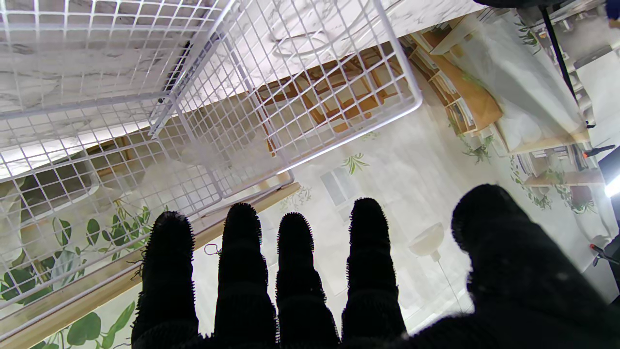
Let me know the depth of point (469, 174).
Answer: In camera coordinates, point (469, 174) has a depth of 0.907 metres.
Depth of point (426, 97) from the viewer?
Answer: From the lens, point (426, 97) is about 0.921 metres away.
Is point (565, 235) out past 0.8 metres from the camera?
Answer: Yes.
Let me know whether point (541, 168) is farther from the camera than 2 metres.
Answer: No.
